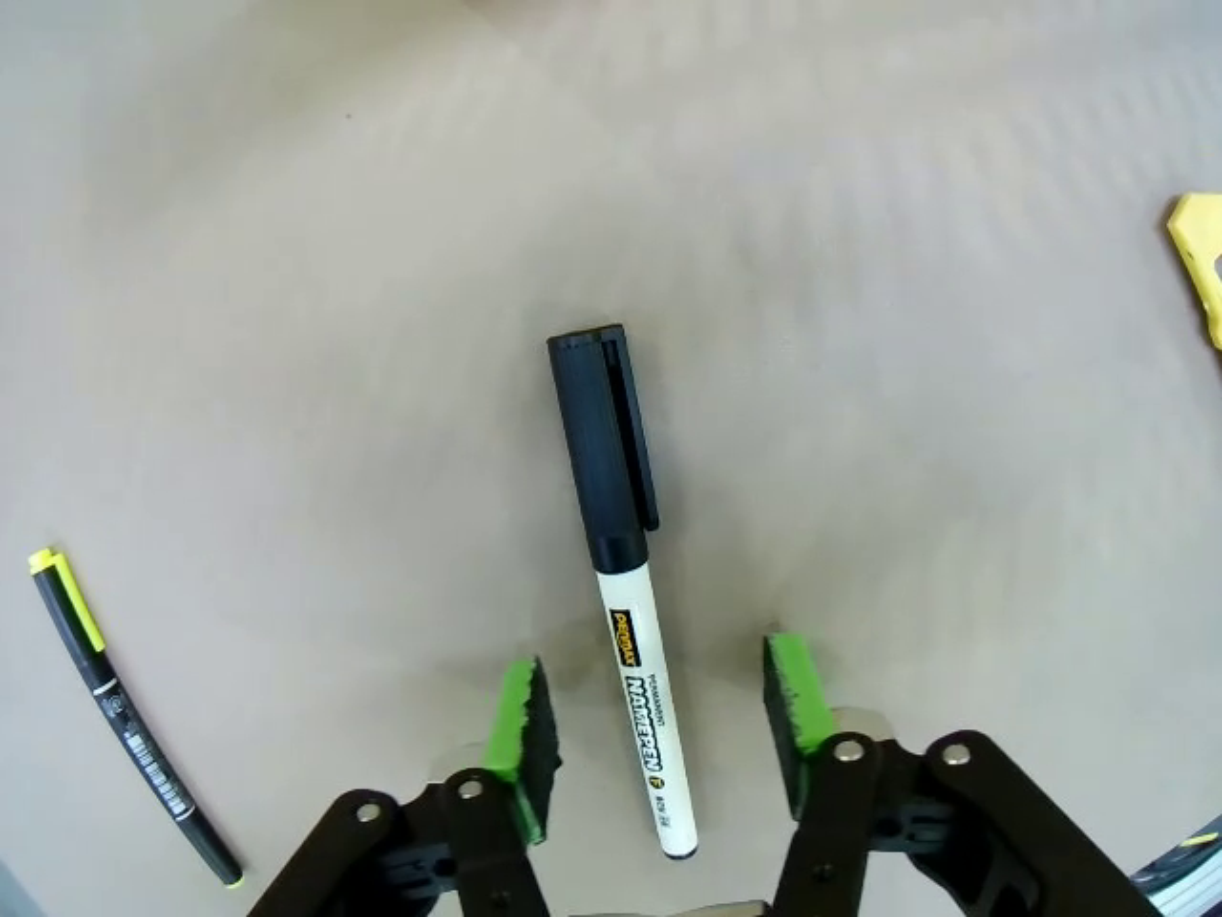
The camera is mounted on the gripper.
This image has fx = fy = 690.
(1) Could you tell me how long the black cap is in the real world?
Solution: 5.0 cm
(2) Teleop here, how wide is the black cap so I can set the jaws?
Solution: 1.5 cm
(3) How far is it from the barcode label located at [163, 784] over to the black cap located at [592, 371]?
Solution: 19.9 cm
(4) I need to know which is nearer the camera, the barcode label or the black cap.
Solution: the black cap
